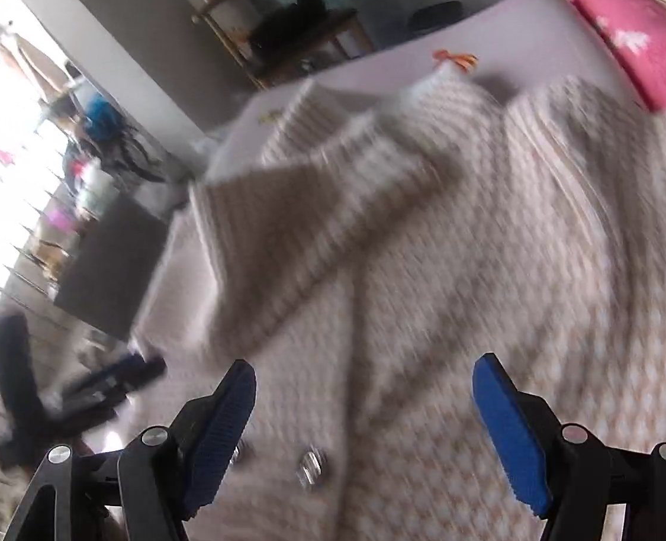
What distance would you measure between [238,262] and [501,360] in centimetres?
21.2

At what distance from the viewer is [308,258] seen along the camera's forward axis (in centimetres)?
28.7

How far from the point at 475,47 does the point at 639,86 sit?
0.731 feet

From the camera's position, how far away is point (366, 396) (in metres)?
0.215

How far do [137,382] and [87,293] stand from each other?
1364mm

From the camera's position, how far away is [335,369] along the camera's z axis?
232 millimetres

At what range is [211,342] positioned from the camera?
306mm

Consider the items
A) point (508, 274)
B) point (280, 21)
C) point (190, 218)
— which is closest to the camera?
point (508, 274)

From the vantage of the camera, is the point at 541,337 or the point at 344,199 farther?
the point at 344,199

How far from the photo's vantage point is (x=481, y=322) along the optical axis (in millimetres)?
201

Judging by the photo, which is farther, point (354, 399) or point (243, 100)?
point (243, 100)

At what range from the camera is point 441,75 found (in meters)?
0.334

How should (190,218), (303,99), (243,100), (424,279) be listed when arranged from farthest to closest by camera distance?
(243,100) > (190,218) > (303,99) > (424,279)

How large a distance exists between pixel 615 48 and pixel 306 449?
0.471 metres

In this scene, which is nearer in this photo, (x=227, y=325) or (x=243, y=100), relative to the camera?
(x=227, y=325)

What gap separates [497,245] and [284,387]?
6.97 inches

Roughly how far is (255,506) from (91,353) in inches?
67.08

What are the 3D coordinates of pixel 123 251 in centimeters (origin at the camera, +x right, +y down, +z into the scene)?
(-88.3, -8.0, 134.8)

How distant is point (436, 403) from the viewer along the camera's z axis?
19.2cm

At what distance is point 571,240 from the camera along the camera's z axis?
0.579 feet

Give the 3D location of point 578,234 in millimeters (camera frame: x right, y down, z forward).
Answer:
(138, -21, 172)

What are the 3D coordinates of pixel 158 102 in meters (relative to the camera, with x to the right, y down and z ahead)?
(-0.808, -0.756, 1.397)

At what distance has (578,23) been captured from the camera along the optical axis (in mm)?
269
